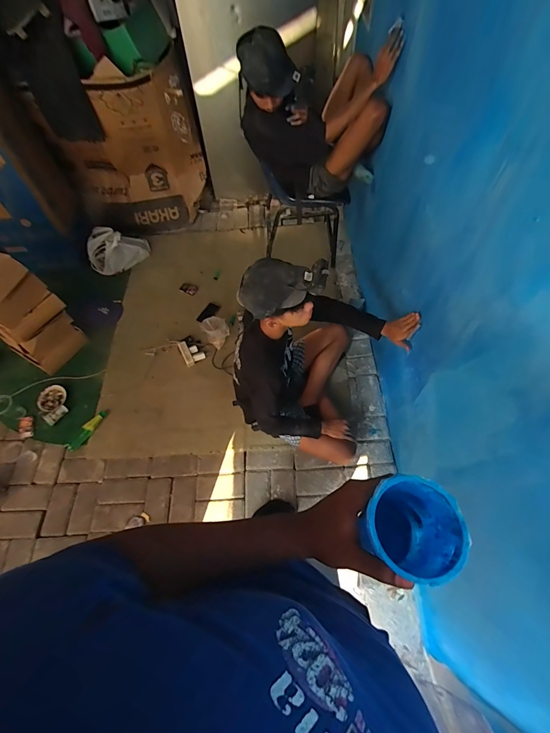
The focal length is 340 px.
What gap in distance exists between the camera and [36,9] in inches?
55.11

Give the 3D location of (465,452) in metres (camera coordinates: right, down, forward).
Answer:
(0.508, 0.230, 0.913)

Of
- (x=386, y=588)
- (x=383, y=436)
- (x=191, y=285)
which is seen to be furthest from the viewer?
(x=191, y=285)

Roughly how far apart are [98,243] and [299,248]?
4.126 feet

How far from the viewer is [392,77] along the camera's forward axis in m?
1.269

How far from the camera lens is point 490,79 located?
0.720m

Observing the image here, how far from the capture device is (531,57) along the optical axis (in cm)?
60.8

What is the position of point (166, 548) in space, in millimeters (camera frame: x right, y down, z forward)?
(-125, 210, 396)

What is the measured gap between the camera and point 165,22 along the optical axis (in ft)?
5.335

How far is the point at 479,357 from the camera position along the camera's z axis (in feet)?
2.698

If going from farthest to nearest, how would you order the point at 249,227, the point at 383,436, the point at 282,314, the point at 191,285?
1. the point at 249,227
2. the point at 191,285
3. the point at 383,436
4. the point at 282,314

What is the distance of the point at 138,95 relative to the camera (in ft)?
5.461

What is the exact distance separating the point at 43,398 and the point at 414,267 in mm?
1820

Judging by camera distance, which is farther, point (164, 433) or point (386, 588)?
point (164, 433)

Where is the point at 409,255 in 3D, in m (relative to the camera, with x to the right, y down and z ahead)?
(0.499, -0.412, 1.274)

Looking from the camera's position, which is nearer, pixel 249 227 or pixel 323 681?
pixel 323 681

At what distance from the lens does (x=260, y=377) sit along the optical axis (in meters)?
1.232

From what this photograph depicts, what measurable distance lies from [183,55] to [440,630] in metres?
2.675

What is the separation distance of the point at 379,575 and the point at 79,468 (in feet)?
5.462

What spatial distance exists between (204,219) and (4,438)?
70.15 inches

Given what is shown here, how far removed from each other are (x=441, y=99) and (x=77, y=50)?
1575mm

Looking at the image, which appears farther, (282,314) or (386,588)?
(386,588)

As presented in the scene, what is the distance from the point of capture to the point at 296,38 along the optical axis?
5.465 feet
